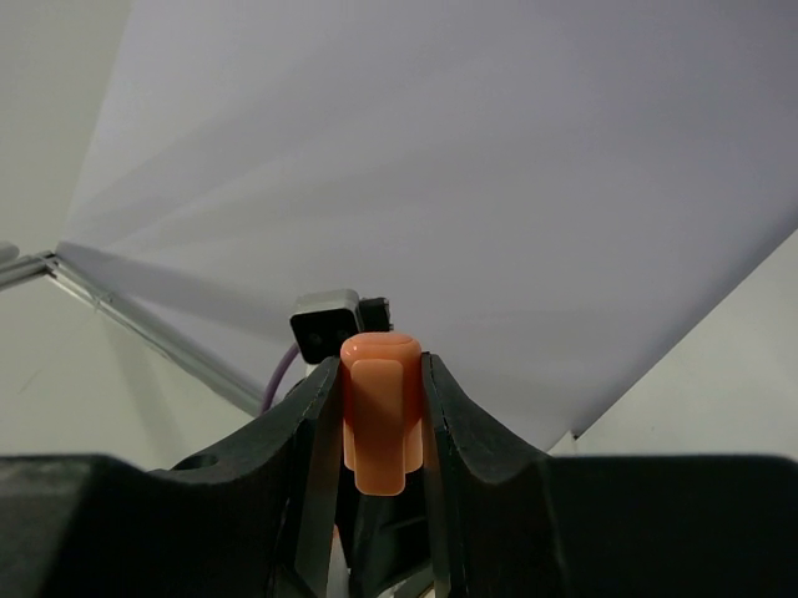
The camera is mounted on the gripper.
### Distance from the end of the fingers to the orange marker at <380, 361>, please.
0.022 m in a straight line.

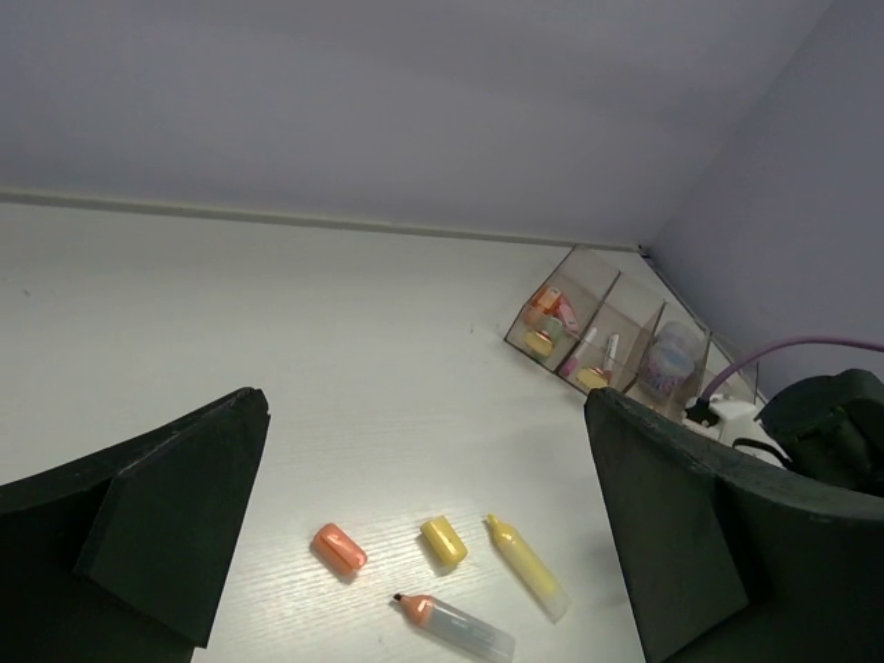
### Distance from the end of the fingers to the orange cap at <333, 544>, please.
0.315 m in a straight line.

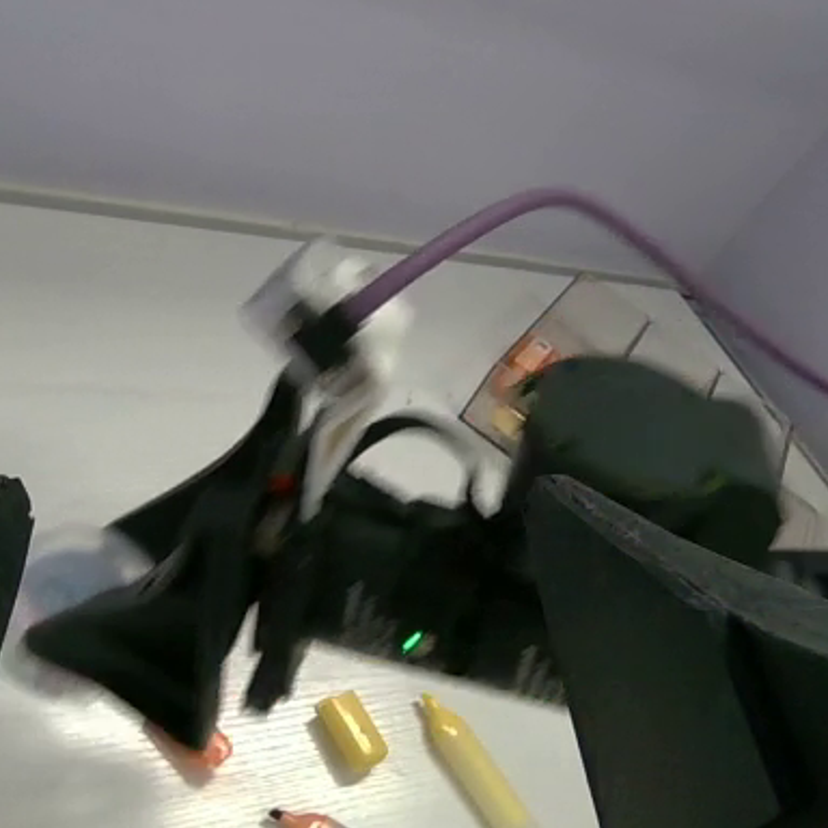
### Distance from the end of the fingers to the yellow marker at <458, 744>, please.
0.378 m in a straight line.

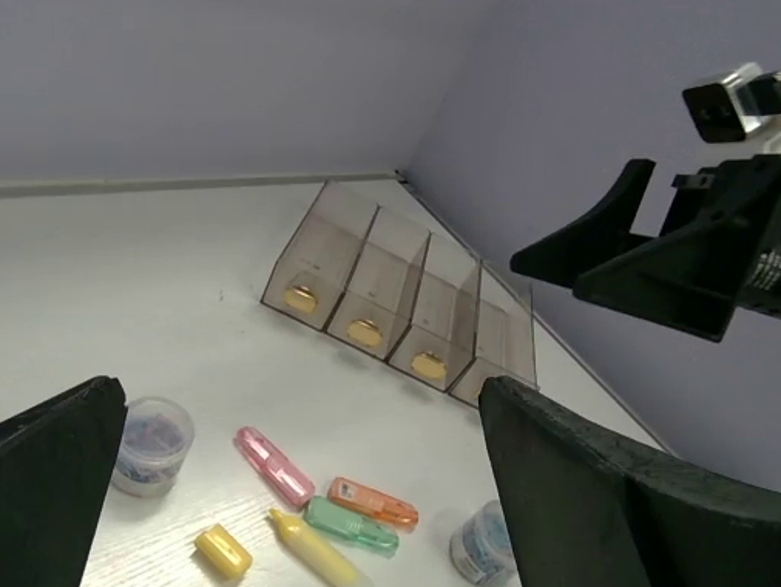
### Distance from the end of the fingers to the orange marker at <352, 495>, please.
0.399 m in a straight line.

